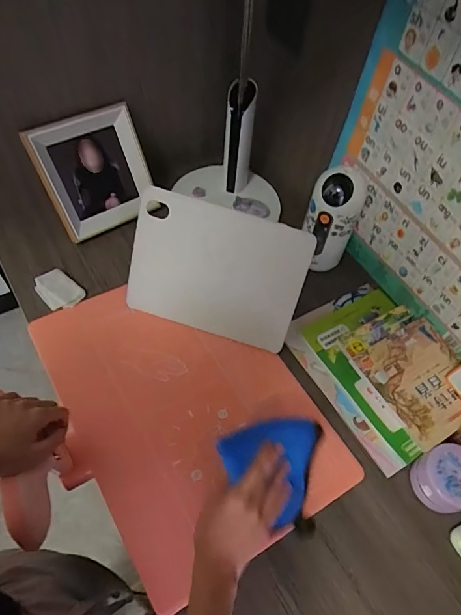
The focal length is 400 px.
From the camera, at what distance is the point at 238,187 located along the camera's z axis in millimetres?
851

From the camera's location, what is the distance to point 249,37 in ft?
2.224

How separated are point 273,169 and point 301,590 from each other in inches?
29.08

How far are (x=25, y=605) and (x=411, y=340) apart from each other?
595mm

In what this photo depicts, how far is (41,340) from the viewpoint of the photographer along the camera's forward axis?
0.625 m

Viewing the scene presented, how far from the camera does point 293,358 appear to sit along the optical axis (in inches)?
24.87

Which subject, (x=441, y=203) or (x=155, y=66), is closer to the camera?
(x=441, y=203)

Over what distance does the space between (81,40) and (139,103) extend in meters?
0.281

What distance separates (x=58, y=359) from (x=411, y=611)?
588 mm

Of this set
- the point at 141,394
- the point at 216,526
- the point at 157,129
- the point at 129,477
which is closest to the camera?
the point at 216,526

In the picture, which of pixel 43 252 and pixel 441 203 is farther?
pixel 43 252

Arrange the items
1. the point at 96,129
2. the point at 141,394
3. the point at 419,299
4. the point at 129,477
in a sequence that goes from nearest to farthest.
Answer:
the point at 129,477
the point at 141,394
the point at 419,299
the point at 96,129

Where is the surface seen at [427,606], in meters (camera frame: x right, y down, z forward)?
(0.242, 0.367, 0.439)

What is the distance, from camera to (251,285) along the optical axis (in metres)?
0.625

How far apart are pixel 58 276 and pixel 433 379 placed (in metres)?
0.622

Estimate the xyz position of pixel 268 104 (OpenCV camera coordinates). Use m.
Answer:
(0.069, -0.351, 0.753)

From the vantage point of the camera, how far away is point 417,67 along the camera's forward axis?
530mm

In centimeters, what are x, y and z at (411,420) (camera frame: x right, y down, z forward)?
(25.9, 16.3, 54.7)

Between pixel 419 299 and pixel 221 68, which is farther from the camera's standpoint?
pixel 221 68

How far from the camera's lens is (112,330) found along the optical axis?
0.638m

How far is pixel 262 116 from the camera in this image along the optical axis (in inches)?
30.29

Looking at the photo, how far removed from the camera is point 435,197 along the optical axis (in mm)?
564

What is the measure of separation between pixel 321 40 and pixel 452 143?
0.293m
